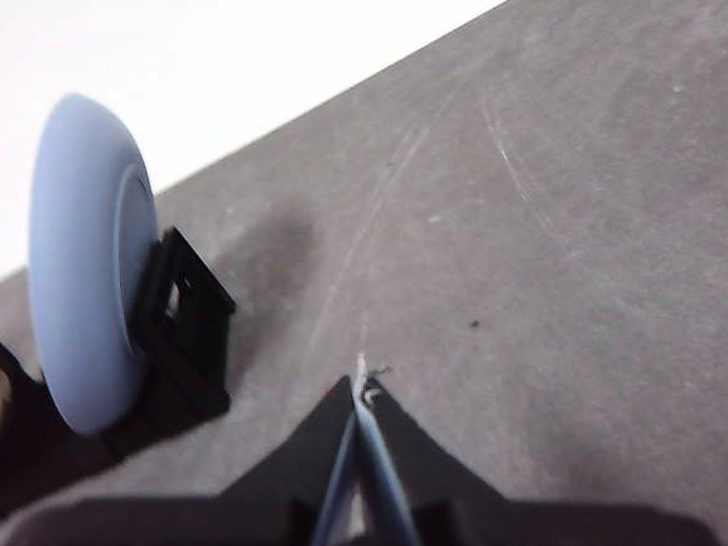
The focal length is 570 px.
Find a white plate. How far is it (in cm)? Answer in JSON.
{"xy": [92, 213], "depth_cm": 27.7}
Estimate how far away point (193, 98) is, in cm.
73.1
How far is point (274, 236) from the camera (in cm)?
51.1
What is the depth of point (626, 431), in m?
0.23
